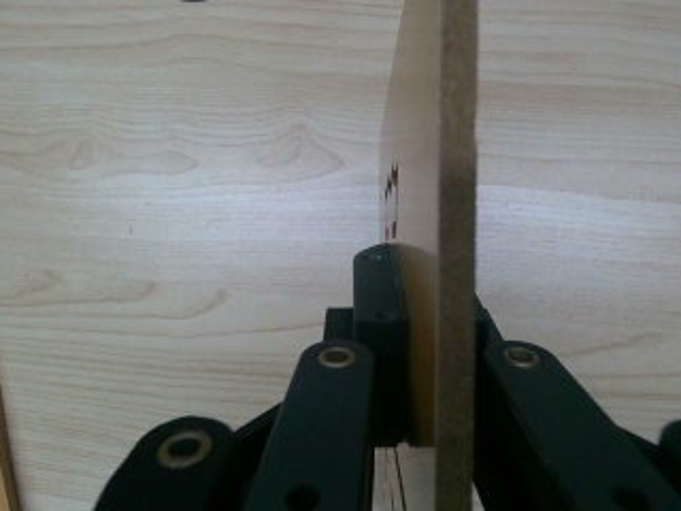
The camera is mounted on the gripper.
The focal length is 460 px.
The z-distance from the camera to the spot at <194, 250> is 20.9 cm.
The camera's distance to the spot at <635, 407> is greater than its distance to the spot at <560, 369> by 10.3 cm.
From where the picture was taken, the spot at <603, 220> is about 18.4 cm away.
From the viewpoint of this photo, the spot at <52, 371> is 21.2 cm away.
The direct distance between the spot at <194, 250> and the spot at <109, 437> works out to 8.9 cm.
